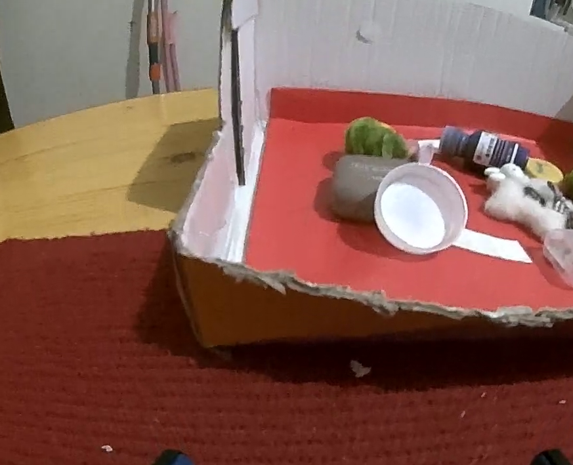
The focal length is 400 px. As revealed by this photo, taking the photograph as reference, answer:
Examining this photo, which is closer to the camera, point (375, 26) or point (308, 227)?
point (308, 227)

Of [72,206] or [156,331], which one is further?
[72,206]

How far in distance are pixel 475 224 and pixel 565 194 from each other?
8.8 cm

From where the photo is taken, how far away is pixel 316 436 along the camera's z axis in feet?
0.369

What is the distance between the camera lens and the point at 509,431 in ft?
0.350

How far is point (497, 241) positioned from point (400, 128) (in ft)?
0.443

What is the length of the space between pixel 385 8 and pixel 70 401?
28.5 centimetres

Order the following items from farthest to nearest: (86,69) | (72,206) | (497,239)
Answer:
(86,69), (72,206), (497,239)

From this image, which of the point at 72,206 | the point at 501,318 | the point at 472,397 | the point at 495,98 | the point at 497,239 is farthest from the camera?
the point at 495,98

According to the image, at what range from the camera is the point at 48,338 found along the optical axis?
0.151m

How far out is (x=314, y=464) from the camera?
0.105 m

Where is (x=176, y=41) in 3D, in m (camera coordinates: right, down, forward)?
(-0.359, -0.610, 1.132)

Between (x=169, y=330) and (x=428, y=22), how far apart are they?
0.837ft

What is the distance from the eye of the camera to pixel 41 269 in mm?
187

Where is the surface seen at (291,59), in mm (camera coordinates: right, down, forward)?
(-1, -123, 265)

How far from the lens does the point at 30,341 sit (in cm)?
15.0

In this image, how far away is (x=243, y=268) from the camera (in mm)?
107

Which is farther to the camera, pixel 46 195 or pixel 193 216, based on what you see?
pixel 46 195

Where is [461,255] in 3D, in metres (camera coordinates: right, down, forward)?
(0.078, 0.008, 0.170)

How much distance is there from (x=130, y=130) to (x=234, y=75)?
0.177 meters

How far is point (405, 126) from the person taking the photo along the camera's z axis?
28.9 centimetres

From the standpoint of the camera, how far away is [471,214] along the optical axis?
0.201m

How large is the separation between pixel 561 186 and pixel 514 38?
0.400ft
